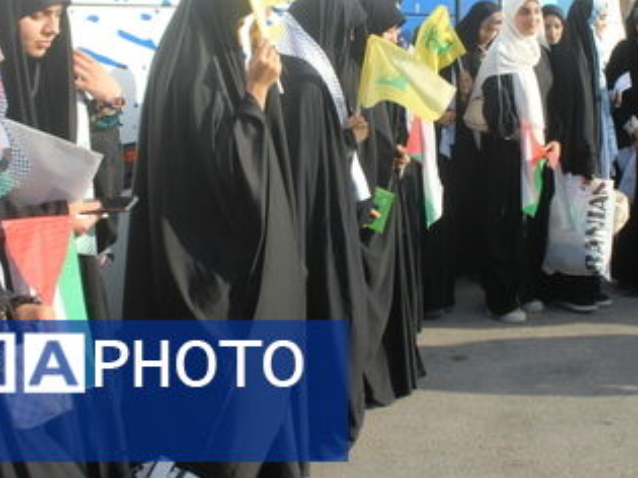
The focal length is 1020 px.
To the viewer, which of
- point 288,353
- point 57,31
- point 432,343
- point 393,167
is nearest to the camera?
point 57,31

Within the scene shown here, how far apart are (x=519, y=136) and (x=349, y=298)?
220cm

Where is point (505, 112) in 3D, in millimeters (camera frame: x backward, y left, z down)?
(-5680, -1051, -713)

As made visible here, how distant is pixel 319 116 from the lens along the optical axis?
3.84 m

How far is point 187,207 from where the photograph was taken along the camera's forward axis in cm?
339

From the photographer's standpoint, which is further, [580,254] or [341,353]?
[580,254]

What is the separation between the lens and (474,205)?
6.20 metres

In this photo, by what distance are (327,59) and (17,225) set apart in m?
1.71

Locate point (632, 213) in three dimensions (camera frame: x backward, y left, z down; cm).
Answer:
(-652, -204, -16)

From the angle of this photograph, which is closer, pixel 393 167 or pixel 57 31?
pixel 57 31

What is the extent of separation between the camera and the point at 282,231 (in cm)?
345

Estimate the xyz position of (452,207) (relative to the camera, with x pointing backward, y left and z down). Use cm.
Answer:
(-632, -83, -19)

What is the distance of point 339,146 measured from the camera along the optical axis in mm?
3908

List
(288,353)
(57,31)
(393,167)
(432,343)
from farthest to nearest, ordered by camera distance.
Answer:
(432,343) > (393,167) > (288,353) > (57,31)

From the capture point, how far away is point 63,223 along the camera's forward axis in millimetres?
2815

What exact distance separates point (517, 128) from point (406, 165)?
3.44 feet

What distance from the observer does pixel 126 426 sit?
3654 millimetres

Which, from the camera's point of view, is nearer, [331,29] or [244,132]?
[244,132]

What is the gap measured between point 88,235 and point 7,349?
36.6 inches

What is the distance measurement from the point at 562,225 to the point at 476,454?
88.1 inches

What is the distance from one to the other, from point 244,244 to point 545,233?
3.08 m

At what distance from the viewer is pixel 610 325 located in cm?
583

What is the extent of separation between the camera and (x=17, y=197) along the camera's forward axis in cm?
288
